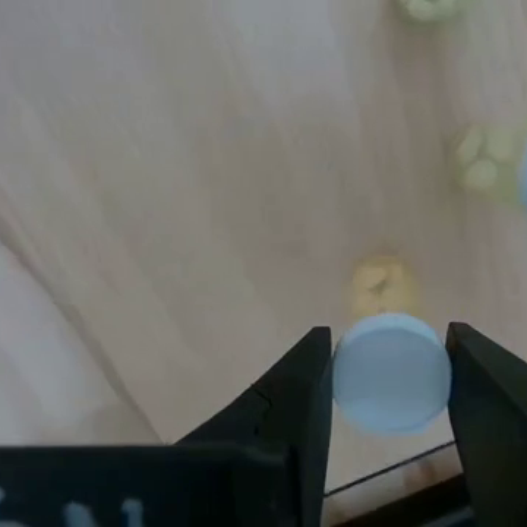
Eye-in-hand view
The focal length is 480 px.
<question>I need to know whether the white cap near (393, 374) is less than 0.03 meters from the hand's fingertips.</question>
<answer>yes</answer>
